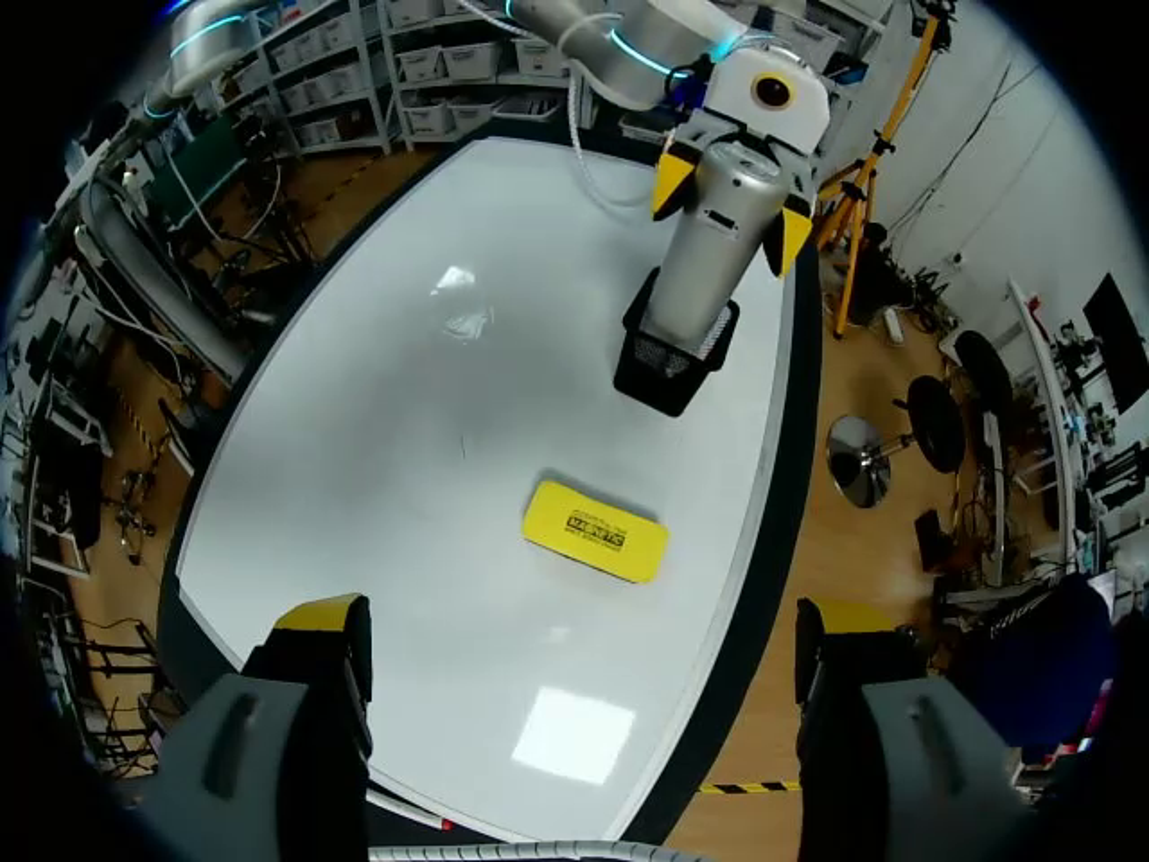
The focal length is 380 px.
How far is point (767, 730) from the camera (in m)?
0.87
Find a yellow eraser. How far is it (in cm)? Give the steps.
Location: (580, 528)
Opposite edges: (530, 507), (660, 559)
Span in the image = √((660 - 530)² + (559 - 507)²) = 140 px
True span ≈ 10.7 cm
Distance = focal length · true span / span in the image = 380 · 10.7 / 140 = 29.0 cm
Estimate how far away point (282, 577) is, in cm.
26.7
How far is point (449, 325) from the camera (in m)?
0.37
